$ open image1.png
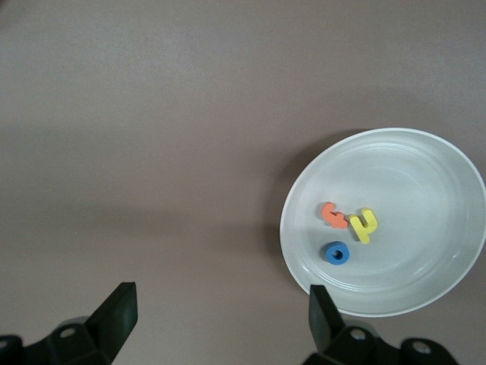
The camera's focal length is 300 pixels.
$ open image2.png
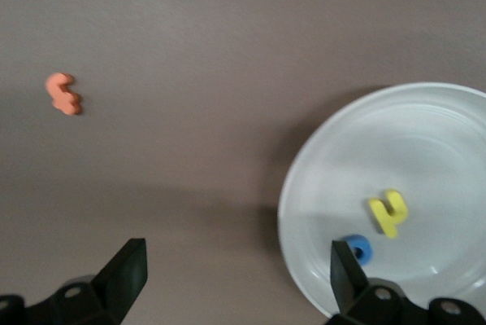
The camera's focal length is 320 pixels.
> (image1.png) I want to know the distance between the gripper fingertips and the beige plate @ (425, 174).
Approx. 23.6 cm.
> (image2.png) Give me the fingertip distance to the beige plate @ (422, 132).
Approx. 16.0 cm.
